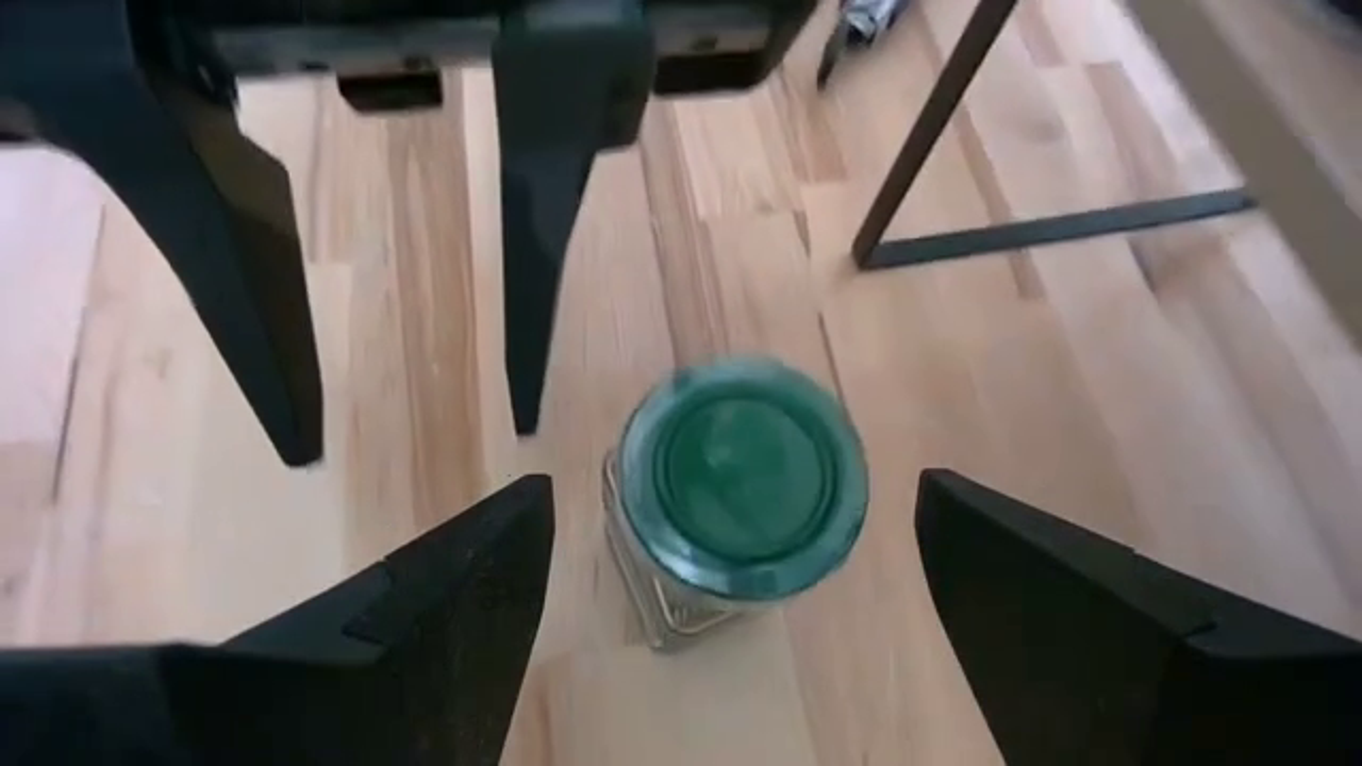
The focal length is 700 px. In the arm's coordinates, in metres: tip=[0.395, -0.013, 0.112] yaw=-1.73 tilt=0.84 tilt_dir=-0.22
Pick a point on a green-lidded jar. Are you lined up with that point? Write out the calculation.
Green-lidded jar: at (741, 488)
Spot straight below the gripper: (732, 523)
Gap right in the picture: about 0.001 m
Gap up in the picture: about 0.006 m
Picture right, in the arm's axes = (cos(yaw), sin(yaw)) = (cos(-1.73), sin(-1.73)) = (-0.159, -0.987)
Picture up, in the arm's axes = (-sin(yaw), cos(yaw)) = (0.987, -0.159)
Move = gap right * picture right + gap up * picture up = 0.001 * (-0.159, -0.987) + 0.006 * (0.987, -0.159) = (0.006, -0.002) m
Target = tip + move = (0.395, -0.013) + (0.006, -0.002) = (0.401, -0.015) m
Length of the move = sqrt(0.006^2 + (-0.002)^2) = 0.006 m
Lined up (within 0.02 m)? 0.006 < 0.02, so yes
